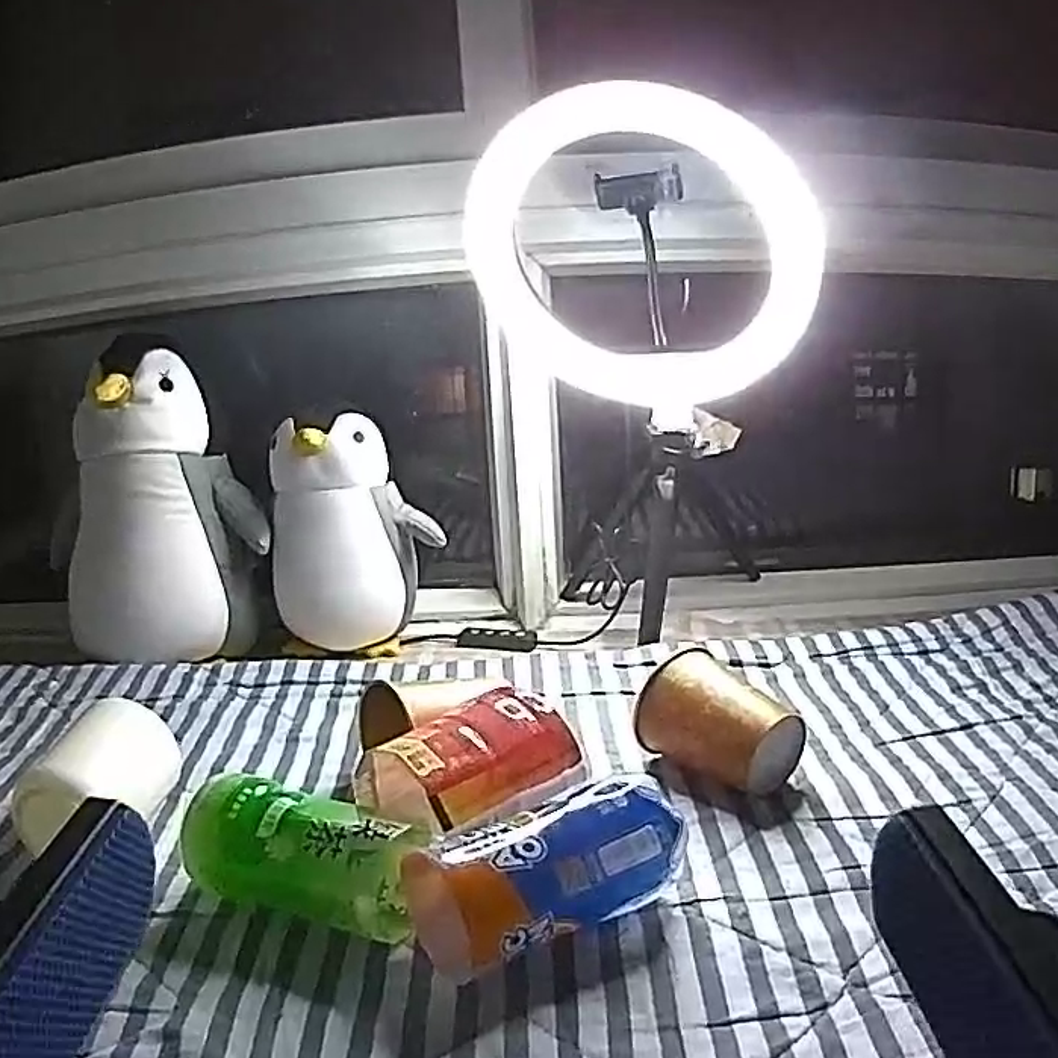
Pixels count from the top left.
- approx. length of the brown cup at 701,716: 10 centimetres
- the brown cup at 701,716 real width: 6 centimetres
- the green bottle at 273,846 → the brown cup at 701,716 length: 25 centimetres
